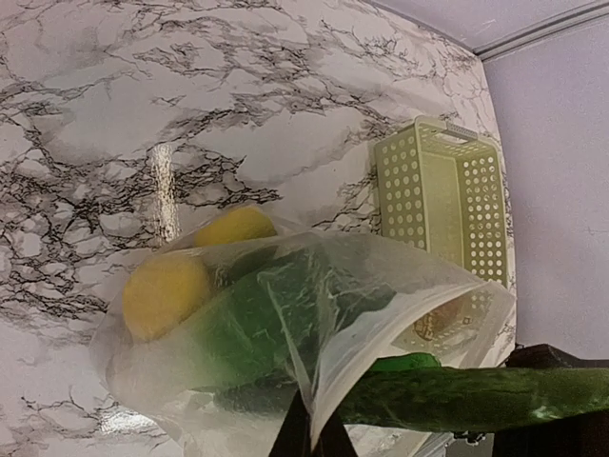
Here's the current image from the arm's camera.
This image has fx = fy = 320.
(1) Please tell me the depth of point column 342, row 184 as seen from the camera.
A) 37.8 centimetres
B) 26.0 centimetres
Solution: A
(2) How far into the scene is point column 177, row 445, counting from the camera?
A) 26.0 centimetres
B) 12.3 centimetres
C) 5.8 centimetres
Solution: A
(3) Is point column 279, row 201 more remote from the camera than point column 128, row 170?
A) Yes
B) No
Solution: A
(4) I'd like the distance from the camera to point column 463, row 143.
A) 11.7 centimetres
B) 79.5 centimetres
C) 22.1 centimetres
D) 41.9 centimetres
Solution: D
(5) Could you estimate how far point column 52, row 322 is from the camera?
A) 21.4 centimetres
B) 13.4 centimetres
Solution: A
(6) Point column 69, row 66 closer than 16 centimetres to the lens?
A) Yes
B) No
Solution: B
(7) how far apart point column 69, row 66 and point column 128, row 170
A) 8.7 centimetres
B) 13.2 centimetres
Solution: B
